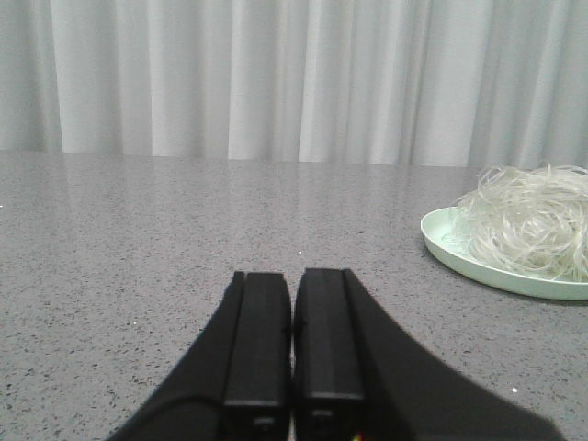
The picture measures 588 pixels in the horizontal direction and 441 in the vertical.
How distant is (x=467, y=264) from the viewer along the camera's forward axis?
370 mm

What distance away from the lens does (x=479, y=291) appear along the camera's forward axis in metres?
0.361

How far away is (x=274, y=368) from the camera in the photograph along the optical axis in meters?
0.079

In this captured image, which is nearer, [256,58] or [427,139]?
[256,58]

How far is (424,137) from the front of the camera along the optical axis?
821 mm

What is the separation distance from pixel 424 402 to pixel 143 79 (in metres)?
0.791

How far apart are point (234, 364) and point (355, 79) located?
750 millimetres

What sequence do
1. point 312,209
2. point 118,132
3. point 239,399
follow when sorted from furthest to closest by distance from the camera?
point 118,132 > point 312,209 > point 239,399

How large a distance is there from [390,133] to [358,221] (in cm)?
33.6

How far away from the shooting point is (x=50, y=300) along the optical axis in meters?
0.324

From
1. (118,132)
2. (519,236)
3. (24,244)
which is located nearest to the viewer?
(519,236)

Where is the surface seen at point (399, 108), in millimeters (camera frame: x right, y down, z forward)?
(182, -159, 787)

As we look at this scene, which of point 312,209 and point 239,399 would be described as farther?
point 312,209

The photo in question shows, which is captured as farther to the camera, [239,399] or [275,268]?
[275,268]

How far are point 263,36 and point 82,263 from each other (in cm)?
50.4

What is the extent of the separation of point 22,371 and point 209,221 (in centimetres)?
25.6

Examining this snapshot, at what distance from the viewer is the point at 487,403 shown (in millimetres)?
65

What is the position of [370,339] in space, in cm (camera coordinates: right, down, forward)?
(1.4, 2.6, 8.3)

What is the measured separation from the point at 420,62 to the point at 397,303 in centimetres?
56.5

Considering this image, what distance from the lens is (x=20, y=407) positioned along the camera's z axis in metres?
0.226

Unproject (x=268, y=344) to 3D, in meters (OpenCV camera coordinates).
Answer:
(-0.005, 0.027, 0.085)

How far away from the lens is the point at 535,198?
0.394 metres

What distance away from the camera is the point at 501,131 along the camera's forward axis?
2.697 feet
